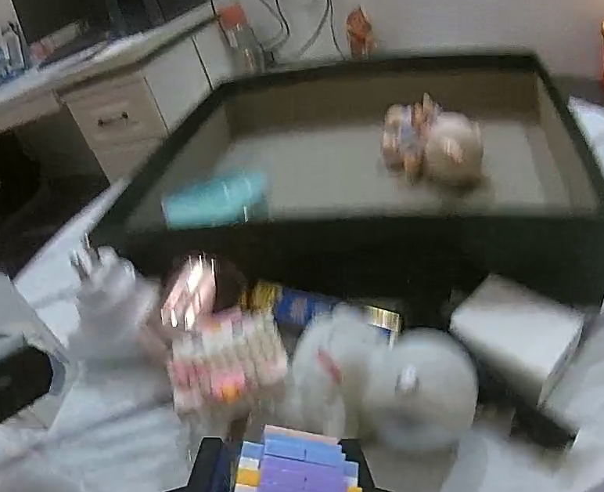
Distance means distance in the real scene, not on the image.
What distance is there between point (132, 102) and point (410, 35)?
0.81m

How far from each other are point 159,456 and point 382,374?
0.11 meters

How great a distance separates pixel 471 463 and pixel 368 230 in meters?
0.11

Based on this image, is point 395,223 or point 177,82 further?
point 177,82

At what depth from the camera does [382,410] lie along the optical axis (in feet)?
0.51

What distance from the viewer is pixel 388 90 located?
39.6cm

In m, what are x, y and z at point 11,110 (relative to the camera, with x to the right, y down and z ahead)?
(-0.895, -0.468, 1.290)

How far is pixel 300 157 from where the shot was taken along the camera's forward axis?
379 mm

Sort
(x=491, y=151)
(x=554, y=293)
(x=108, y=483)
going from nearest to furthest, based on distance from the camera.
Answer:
(x=108, y=483), (x=554, y=293), (x=491, y=151)

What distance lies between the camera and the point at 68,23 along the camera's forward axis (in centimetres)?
147.1

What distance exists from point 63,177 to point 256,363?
2521 millimetres

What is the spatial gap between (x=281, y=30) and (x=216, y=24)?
0.21 metres

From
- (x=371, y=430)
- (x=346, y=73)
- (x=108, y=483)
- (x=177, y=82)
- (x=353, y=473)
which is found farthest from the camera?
(x=177, y=82)

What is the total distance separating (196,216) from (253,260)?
6.1 centimetres

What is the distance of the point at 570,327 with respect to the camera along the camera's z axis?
0.580ft

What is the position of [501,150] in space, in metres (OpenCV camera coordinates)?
(0.145, -0.074, 0.329)

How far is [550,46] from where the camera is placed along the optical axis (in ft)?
3.85

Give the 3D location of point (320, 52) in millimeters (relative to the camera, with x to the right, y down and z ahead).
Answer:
(63, -622, 1462)

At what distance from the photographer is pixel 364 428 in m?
0.17

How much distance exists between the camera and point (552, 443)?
0.15 metres

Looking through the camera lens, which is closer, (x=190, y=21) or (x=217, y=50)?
(x=190, y=21)

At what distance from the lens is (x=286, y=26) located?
4.704 ft
